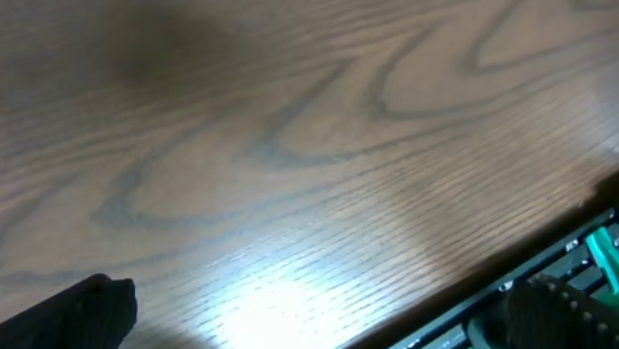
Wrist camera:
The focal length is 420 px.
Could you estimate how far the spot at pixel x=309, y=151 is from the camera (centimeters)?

Approximately 32.1 centimeters.

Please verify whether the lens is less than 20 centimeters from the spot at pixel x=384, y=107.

Nope.

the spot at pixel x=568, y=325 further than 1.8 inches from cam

Yep.

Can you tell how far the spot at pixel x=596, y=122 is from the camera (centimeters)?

The depth is 37.7 centimeters.

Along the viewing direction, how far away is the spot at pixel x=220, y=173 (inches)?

Estimated at 12.1 inches.

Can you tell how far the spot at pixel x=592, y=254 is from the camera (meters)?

The camera is 0.341 meters from the spot at pixel x=592, y=254.

